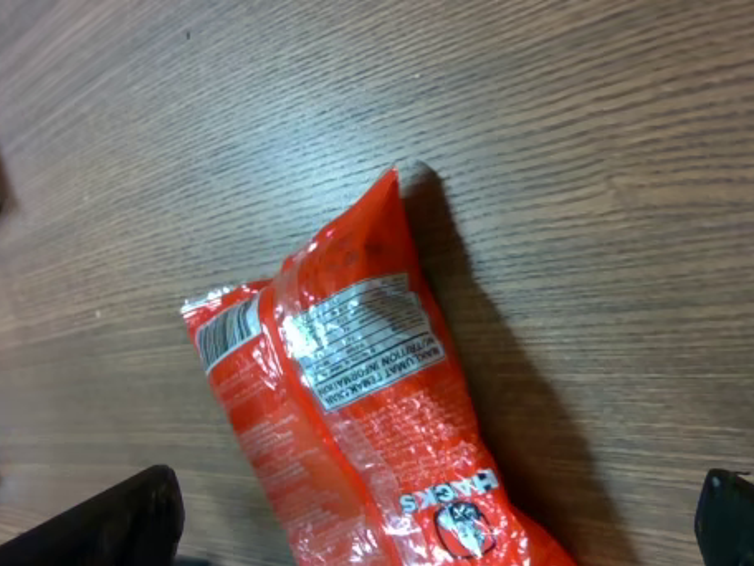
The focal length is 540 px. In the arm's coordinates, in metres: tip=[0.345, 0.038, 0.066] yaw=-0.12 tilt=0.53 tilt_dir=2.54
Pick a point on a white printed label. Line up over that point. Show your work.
White printed label: pixel (362, 341)
Spot straight below the gripper: (558, 369)
Gap right in the image ≈ -0.049 m
Gap up in the image ≈ 0.010 m
Image right, in the arm's axes = (cos(yaw), sin(yaw)) = (cos(-0.12), sin(-0.12)) = (0.993, -0.120)
Image up, in the arm's axes = (-sin(yaw), cos(yaw)) = (0.120, 0.993)
Move = gap right * image right + gap up * image up = -0.049 * (0.993, -0.120) + 0.010 * (0.120, 0.993) = (-0.047, 0.016) m
Target = tip + move = (0.345, 0.038) + (-0.047, 0.016) = (0.298, 0.054) m
Distance to move = sqrt((-0.047)^2 + 0.016^2) = 0.050 m
Lined up before the move (within 0.02 m)? 0.050 >= 0.02, so no
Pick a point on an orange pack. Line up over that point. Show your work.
Orange pack: pixel (321, 340)
Spot straight below the gripper: (558, 369)
Gap right in the image ≈ -0.061 m
Gap up in the image ≈ 0.009 m
Image right, in the arm's axes = (cos(yaw), sin(yaw)) = (cos(-0.12), sin(-0.12)) = (0.993, -0.120)
Image up, in the arm's axes = (-sin(yaw), cos(yaw)) = (0.120, 0.993)
Move = gap right * image right + gap up * image up = -0.061 * (0.993, -0.120) + 0.009 * (0.120, 0.993) = (-0.059, 0.016) m
Target = tip + move = (0.345, 0.038) + (-0.059, 0.016) = (0.286, 0.054) m
Distance to move = sqrt((-0.059)^2 + 0.016^2) = 0.061 m
Lined up before the move (within 0.02 m)? 0.061 >= 0.02, so no
